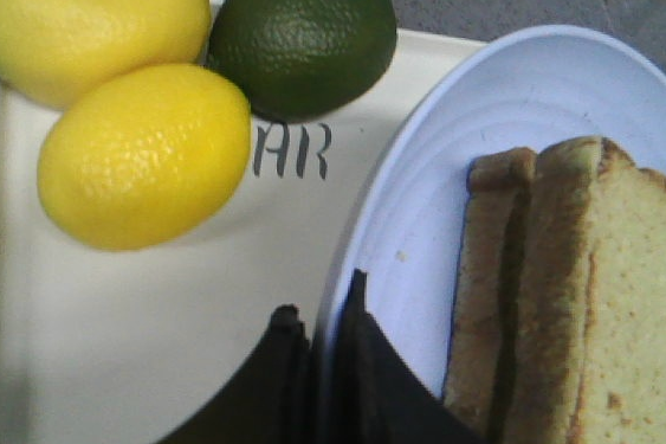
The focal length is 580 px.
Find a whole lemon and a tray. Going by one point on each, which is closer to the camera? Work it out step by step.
Whole lemon: at (143, 159), depth ~ 18.9 cm
Tray: at (104, 346), depth ~ 21.0 cm
Comparison: 18.9 < 21.0
Closer: whole lemon
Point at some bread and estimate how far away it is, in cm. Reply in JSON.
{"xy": [500, 177], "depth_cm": 18.7}
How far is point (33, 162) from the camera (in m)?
0.224
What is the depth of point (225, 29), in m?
0.234
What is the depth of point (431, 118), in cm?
16.6
